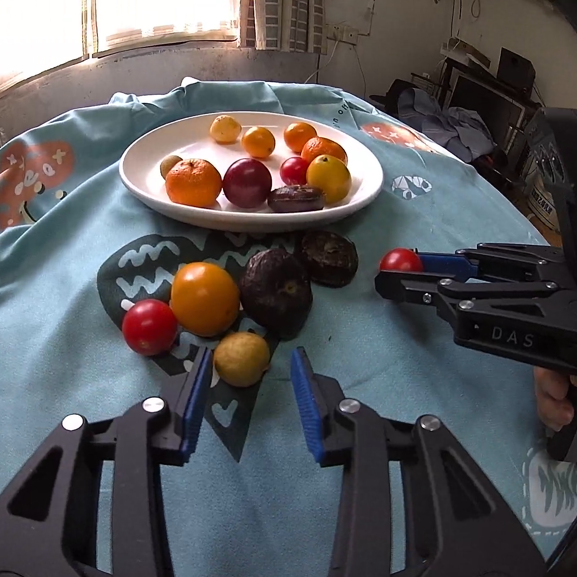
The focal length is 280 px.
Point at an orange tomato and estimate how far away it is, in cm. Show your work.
Pixel: (204, 293)
Opposite edges: (201, 336), (208, 263)
Size in the image = √((208 − 201)² + (336 − 263)²) = 73 px
True size ≈ 3.8 cm
Distance from the camera = focal length × true size / size in the image = 280 × 3.8 / 73 = 14.6 cm
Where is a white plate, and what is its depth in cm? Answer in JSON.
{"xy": [184, 138], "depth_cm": 29.2}
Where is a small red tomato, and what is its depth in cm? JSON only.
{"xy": [149, 327], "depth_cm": 12.8}
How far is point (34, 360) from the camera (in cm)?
12.0
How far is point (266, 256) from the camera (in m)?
0.14
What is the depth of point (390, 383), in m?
0.13
